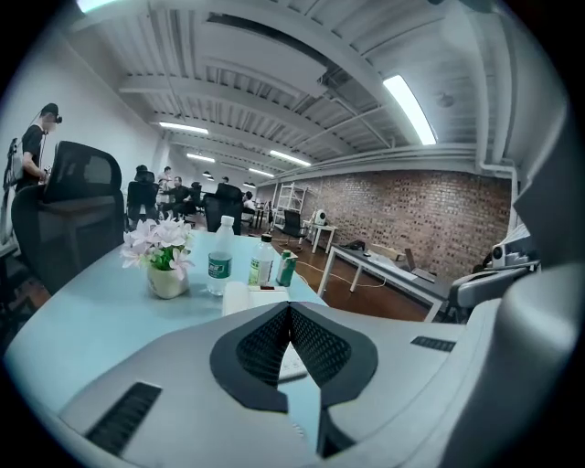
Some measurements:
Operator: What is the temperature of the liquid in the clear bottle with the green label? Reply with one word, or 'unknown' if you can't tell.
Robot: Unknown
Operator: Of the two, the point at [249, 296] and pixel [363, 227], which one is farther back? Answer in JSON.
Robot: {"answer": "pixel [363, 227]"}
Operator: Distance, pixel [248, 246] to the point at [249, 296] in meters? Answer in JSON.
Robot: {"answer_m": 0.54}
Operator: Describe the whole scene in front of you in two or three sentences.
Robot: A gripper with dark, textured fingers points toward a pale blue table holding a small pot of pink and white flowers, a clear bottle with a green label and a few other items. Beyond it is a large indoor workspace with black office chairs, several people and other tables. There is a brick wall on the right, and bright lights hang from a white beamed ceiling.
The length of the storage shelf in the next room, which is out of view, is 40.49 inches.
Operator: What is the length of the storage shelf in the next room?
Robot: 40.49 inches
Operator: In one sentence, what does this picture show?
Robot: It shows a wide-angle view from a gripper over a light blue table with flowers and bottles, in a busy office-like room with a brick wall.
